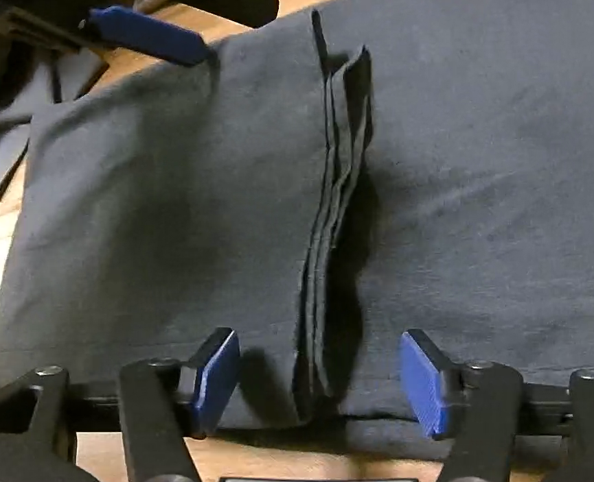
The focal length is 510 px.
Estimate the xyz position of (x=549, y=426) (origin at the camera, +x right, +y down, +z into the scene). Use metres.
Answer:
(0.043, 0.032, 0.076)

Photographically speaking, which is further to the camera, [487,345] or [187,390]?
[487,345]

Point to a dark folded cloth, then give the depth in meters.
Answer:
[7, 136], 0.344 meters

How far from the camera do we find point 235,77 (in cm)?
22.2

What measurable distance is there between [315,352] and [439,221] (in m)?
0.059

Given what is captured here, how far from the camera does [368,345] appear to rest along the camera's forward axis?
155 millimetres

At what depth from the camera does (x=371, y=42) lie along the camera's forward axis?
0.212m

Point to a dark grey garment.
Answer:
(571, 177)

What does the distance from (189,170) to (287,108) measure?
0.164 ft

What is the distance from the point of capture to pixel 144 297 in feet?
0.666

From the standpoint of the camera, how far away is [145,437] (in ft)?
0.225

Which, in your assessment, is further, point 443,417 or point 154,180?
point 154,180

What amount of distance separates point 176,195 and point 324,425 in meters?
0.116

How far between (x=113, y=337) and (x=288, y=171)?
0.100m

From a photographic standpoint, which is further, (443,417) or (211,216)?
(211,216)

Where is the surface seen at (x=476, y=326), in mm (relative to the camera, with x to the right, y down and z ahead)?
(54, 26, 146)

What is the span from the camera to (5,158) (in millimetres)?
329

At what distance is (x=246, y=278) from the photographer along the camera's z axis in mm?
179

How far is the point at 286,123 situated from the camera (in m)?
0.203
